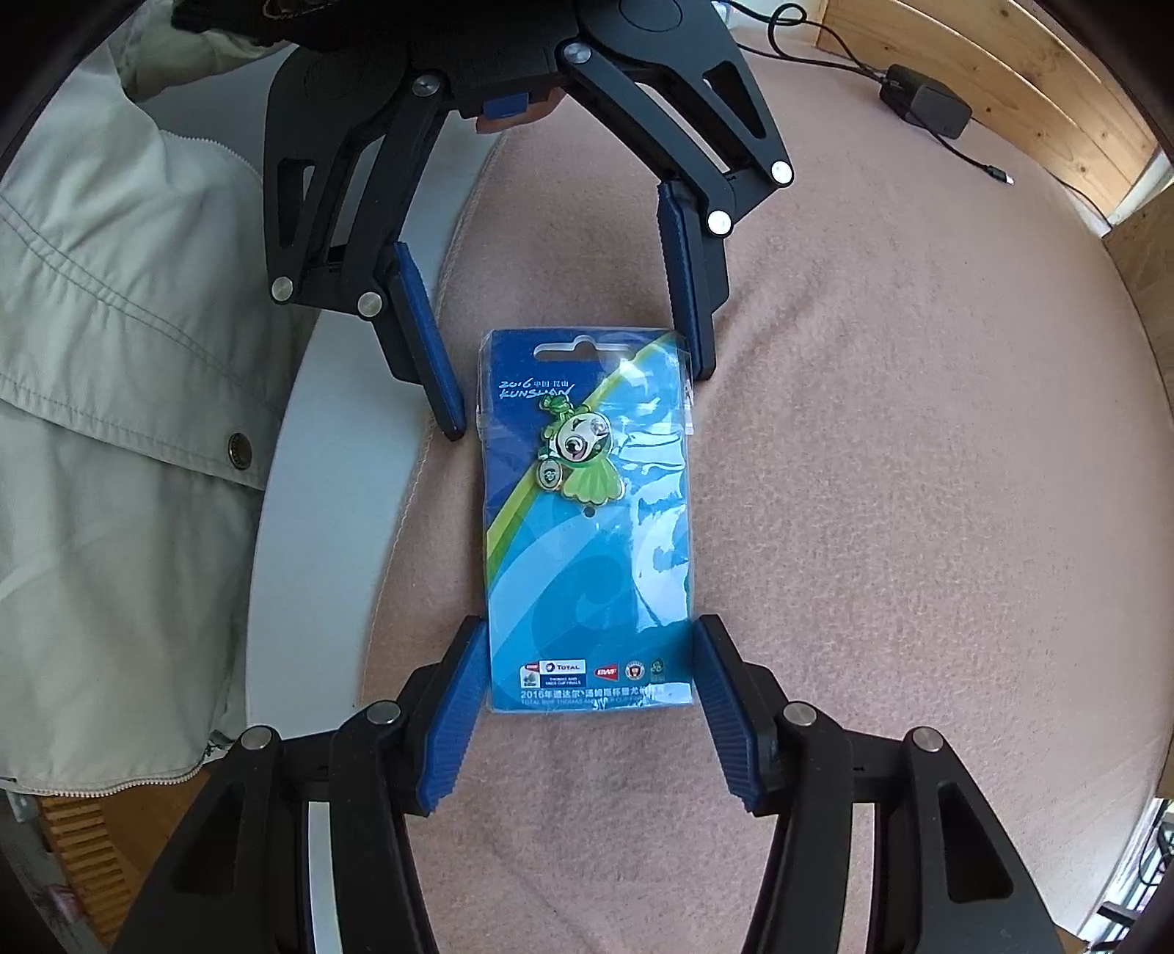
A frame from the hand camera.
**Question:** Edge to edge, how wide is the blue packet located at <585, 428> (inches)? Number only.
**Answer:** 2.0

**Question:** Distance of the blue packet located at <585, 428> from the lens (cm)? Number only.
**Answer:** 11.2

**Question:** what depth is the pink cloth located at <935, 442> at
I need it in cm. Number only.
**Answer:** 11.5

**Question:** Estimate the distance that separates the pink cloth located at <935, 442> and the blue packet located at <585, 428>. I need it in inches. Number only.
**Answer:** 4.5

